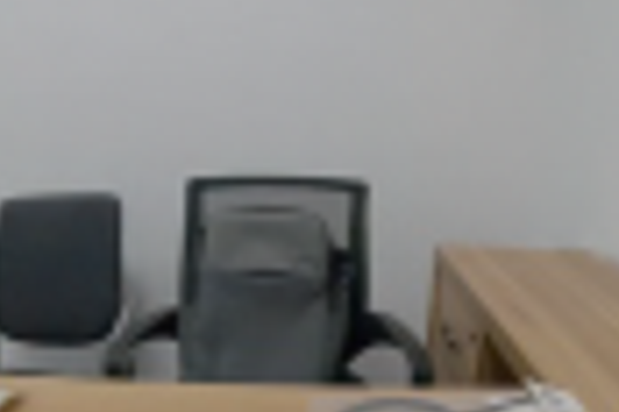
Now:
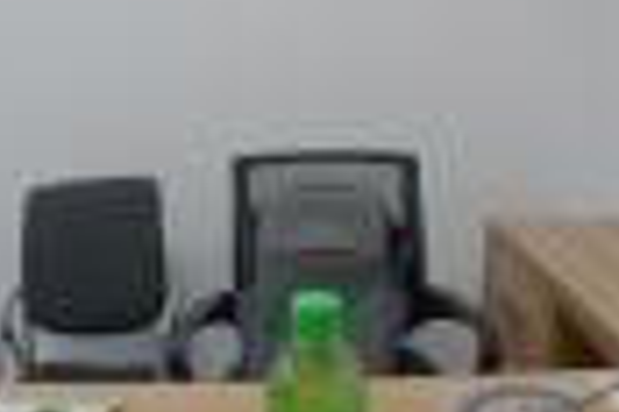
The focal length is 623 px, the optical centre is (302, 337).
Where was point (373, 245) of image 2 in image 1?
[311, 267]
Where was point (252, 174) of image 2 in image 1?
[205, 195]
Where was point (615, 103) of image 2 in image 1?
[577, 137]
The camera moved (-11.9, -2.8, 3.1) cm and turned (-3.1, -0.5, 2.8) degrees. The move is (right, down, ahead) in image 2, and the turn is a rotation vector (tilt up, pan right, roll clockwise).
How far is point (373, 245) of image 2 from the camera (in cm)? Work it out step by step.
Match in image 1: (311, 267)
Lens distortion: small
Corrected for the turn = (311, 267) rotated by (3.1, 0.5, -2.8) degrees = (312, 232)
Parallax in x = 312 − 373 = -61 px
Pixels from centre = 312 − 302 = 10 px
Depth = (focal length × move right − pixels from centre × move ahead) / parallax = (623 × (-11.9) − 10 × 3.1) / (-61) = (-7413.7 − 31) / (-61) = -7444.7 / (-61) = 122.0 cm
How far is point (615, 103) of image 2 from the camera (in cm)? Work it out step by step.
Match in image 1: (577, 137)
Lens distortion: too large to triangulate
Estimated depth ≈ 147.4 cm
